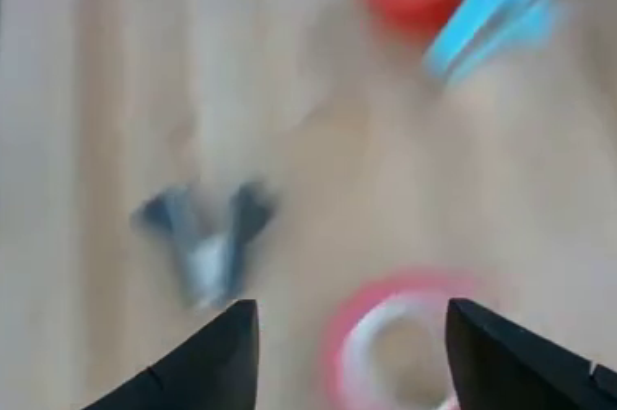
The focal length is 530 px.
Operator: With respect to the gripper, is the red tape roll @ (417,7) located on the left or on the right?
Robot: Right
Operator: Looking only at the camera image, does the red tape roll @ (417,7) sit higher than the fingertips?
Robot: Yes
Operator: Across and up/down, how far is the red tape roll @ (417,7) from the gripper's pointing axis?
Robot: Right: 33 mm / up: 69 mm
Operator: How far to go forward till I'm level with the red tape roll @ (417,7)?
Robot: 152 mm
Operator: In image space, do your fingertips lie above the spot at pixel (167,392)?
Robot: Yes
